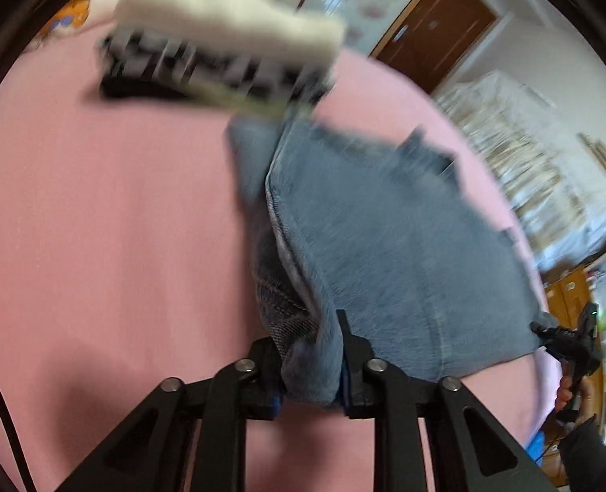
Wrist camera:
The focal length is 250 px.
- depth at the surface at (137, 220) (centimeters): 12.2
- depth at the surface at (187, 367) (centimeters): 9.5
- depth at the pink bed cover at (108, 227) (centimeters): 11.1
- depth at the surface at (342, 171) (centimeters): 20.2
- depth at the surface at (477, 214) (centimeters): 33.7
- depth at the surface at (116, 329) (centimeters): 8.7
